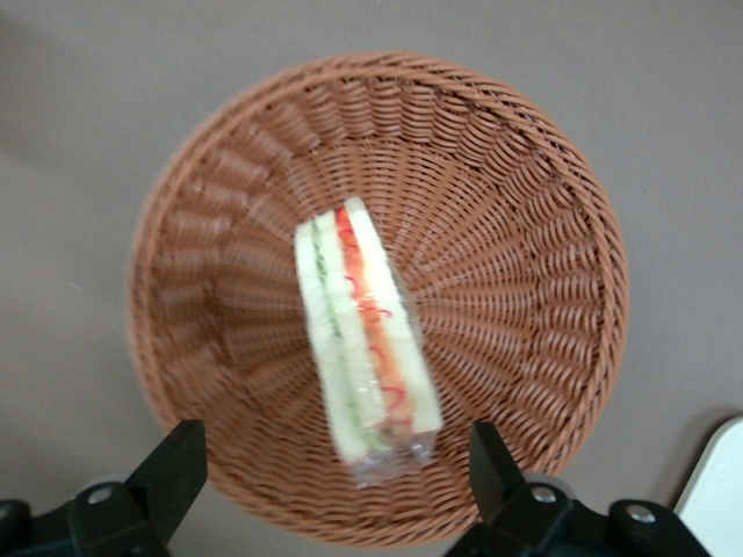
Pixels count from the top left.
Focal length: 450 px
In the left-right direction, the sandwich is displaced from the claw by 0.6 cm right.
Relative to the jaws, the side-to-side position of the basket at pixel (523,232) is 11.3 cm right.
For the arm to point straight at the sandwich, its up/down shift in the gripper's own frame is 1.9 cm up.
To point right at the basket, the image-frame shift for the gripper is up.
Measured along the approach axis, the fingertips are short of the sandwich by 5.5 cm.
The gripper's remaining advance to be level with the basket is 15.1 cm.
